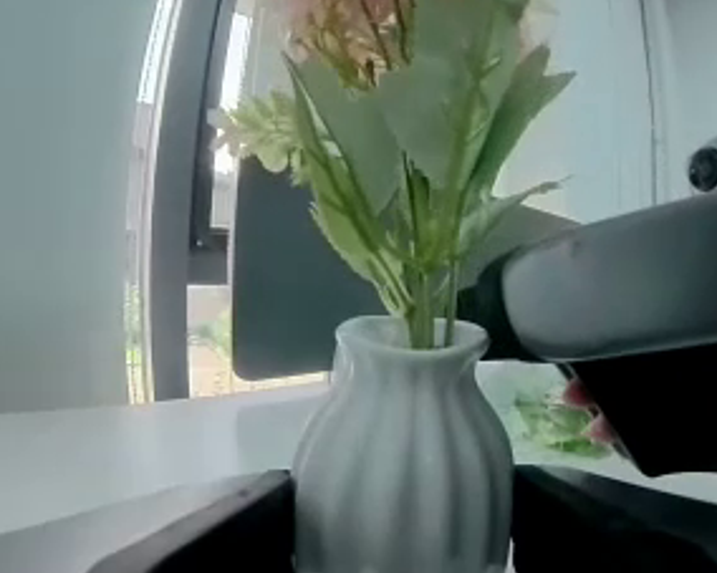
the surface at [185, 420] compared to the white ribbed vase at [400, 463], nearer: the white ribbed vase at [400, 463]
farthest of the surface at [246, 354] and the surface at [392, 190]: the surface at [246, 354]
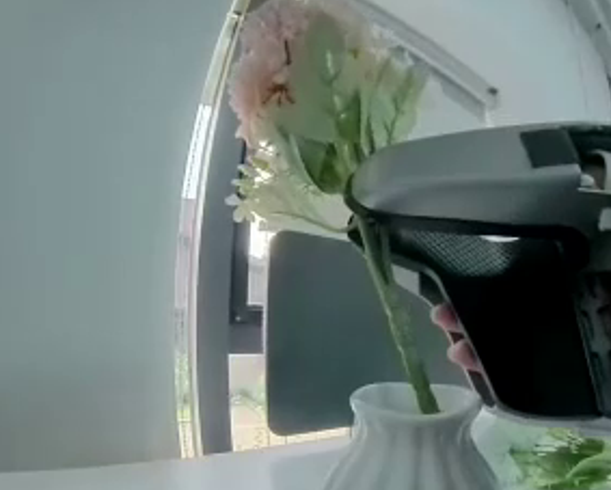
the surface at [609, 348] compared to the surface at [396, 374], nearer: the surface at [609, 348]
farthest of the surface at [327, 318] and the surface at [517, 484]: the surface at [327, 318]
